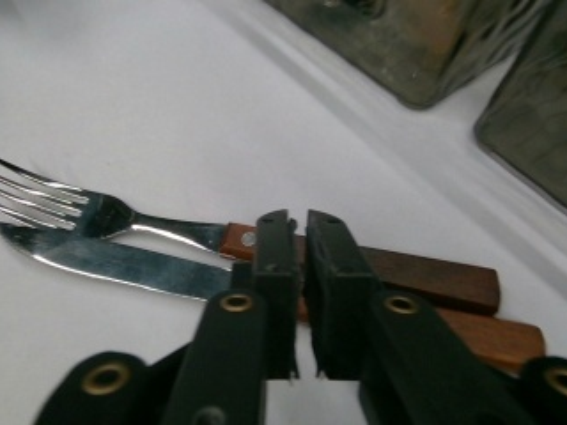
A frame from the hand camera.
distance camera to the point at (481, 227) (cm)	15
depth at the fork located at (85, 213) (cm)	16
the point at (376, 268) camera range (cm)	14
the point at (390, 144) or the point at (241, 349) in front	point at (241, 349)
